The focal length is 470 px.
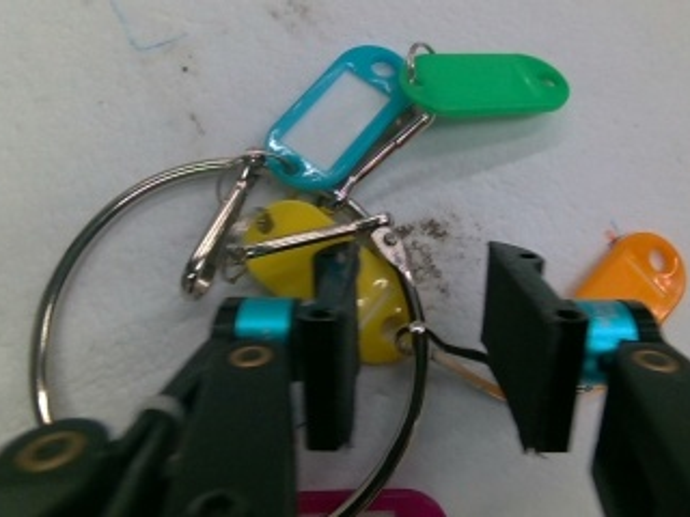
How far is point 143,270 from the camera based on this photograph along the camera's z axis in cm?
11.4

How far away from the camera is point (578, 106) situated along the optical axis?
0.127 metres

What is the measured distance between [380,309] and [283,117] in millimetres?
53

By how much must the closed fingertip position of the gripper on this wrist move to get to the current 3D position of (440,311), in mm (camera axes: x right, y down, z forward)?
(6, 6, 3)

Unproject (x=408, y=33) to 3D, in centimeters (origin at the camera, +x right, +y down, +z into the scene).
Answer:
(1.8, -6.3, 12.9)

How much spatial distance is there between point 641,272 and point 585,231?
0.056 feet

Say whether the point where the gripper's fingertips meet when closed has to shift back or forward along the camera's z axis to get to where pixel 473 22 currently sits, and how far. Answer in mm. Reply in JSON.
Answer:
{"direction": "forward", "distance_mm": 18}

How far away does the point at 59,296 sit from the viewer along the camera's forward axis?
4.40 inches

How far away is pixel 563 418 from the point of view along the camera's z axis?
69 mm

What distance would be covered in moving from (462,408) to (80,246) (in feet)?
0.320

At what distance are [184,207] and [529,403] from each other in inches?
3.50

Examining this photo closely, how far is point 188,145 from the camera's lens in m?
0.120

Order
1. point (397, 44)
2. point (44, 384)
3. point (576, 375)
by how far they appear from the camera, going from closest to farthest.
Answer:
point (576, 375) → point (44, 384) → point (397, 44)

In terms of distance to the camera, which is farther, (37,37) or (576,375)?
(37,37)

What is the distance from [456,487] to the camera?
0.108m

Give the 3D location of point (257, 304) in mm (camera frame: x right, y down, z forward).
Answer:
(-14, 8, 77)

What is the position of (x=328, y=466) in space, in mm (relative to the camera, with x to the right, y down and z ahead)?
(-4, 48, 108)

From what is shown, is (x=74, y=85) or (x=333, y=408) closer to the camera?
(x=333, y=408)

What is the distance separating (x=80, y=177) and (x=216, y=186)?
3.2 cm

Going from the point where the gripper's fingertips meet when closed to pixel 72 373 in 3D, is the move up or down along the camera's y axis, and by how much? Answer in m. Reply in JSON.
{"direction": "down", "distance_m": 0.019}

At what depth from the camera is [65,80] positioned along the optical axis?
122 millimetres

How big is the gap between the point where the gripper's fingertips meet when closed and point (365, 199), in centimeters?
2.7

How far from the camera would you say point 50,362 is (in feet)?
0.359

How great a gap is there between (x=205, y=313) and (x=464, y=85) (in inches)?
3.31

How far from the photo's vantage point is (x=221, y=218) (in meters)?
0.109

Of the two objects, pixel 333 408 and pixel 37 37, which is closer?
pixel 333 408

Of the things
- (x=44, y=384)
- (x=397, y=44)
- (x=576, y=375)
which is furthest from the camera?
(x=397, y=44)
